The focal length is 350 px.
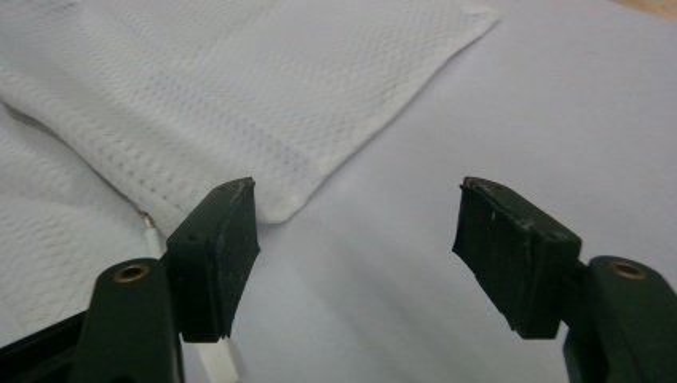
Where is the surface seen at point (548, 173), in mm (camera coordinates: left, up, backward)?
(-108, 9, -177)

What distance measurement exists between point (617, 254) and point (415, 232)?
0.088 m

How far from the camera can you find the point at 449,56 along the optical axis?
0.226m

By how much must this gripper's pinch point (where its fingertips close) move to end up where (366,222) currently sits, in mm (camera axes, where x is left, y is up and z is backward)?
(-5, -9, -57)

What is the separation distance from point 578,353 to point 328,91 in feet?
0.605

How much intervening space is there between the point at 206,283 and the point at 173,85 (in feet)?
0.647

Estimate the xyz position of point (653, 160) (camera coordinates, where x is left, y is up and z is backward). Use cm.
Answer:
(-16.3, 1.6, -17.8)

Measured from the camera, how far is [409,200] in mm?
174

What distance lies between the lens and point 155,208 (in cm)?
16.7

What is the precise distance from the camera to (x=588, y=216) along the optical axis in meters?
0.164

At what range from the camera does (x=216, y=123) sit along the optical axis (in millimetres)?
208

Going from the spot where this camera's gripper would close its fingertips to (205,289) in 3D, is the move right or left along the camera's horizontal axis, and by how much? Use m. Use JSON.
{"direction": "left", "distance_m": 0.036}

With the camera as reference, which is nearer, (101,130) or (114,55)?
(101,130)

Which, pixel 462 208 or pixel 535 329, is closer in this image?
pixel 535 329

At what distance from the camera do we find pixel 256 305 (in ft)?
0.490

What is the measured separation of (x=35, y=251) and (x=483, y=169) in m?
0.227

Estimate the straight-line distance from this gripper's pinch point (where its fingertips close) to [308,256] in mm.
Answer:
59

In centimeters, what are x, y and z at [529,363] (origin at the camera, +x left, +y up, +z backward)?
(-7.4, -6.6, -13.2)

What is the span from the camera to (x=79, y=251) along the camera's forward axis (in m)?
0.167

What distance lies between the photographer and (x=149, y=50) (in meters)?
0.247

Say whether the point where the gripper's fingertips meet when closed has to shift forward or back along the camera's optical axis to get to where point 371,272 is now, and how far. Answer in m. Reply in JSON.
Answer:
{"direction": "forward", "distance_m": 0.044}

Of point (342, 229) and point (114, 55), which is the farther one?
point (114, 55)

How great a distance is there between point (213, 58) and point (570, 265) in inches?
9.48

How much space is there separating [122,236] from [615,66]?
0.988 ft

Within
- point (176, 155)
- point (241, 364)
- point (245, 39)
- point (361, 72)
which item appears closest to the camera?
point (241, 364)

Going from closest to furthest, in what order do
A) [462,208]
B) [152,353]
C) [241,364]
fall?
[152,353]
[462,208]
[241,364]

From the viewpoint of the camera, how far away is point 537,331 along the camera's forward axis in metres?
0.076
